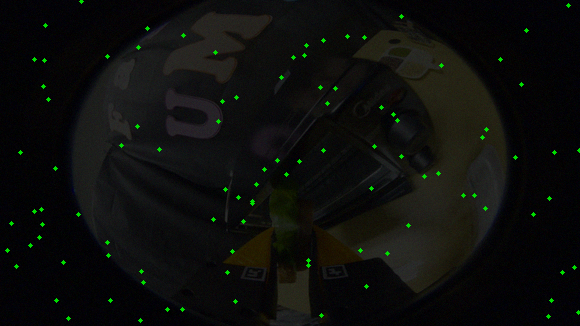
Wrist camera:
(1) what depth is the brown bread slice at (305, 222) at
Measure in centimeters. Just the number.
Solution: 11.4
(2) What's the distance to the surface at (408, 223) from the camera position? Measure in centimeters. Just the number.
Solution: 16.0
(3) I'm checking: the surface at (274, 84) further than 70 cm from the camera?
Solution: no
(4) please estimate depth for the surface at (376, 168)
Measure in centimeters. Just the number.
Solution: 21.8
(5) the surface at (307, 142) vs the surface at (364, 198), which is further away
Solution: surface at (364, 198)
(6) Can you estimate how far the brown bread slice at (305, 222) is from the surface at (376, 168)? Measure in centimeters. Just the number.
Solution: 17.3
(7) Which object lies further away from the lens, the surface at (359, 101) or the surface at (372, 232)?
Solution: surface at (372, 232)
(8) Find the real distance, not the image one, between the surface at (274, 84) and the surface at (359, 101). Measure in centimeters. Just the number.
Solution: 52.3
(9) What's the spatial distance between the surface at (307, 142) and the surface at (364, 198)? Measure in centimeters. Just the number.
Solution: 17.6
